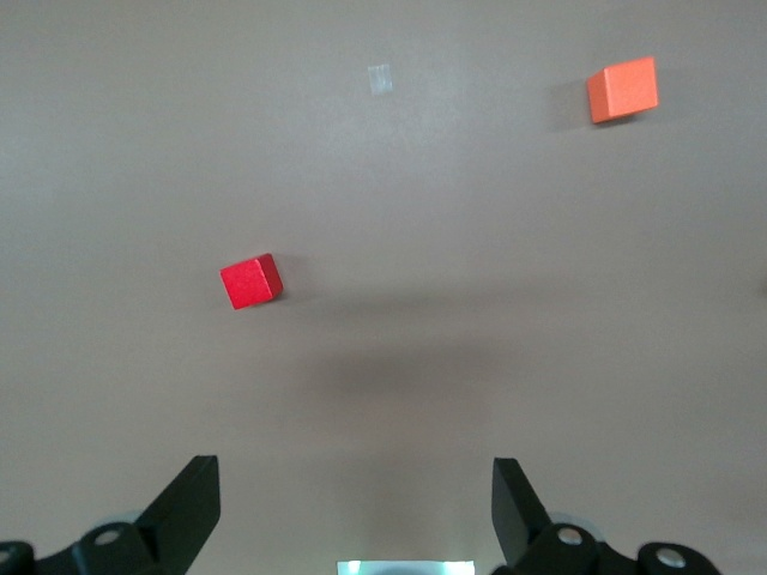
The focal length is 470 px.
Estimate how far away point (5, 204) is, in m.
0.567
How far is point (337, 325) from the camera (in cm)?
58.2
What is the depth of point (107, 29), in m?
0.520
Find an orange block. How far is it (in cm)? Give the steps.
Pixel: (621, 90)
Edges: (617, 63), (629, 113)
Size in the image = sqrt((629 - 617)^2 + (113 - 63)^2) = 51 px
Real size ≈ 5.1 cm
Depth = focal length * real size / size in the image = 470 * 5.1 / 51 = 47.0 cm
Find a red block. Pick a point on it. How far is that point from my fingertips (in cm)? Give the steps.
Where the fingertips would meet: pixel (358, 468), depth ≈ 16.4 cm
Red block: pixel (252, 280), depth ≈ 52.6 cm
Ahead = object depth - fingertip depth = 52.6 - 16.4 = 36.2 cm
Right of the fingertips ≈ -14.3 cm
Down from the fingertips ≈ -7.6 cm
Straight-line distance = sqrt(ahead^2 + right^2 + down^2) = sqrt(36.2^2 + (-14.3)^2 + (-7.6)^2) = 39.7 cm
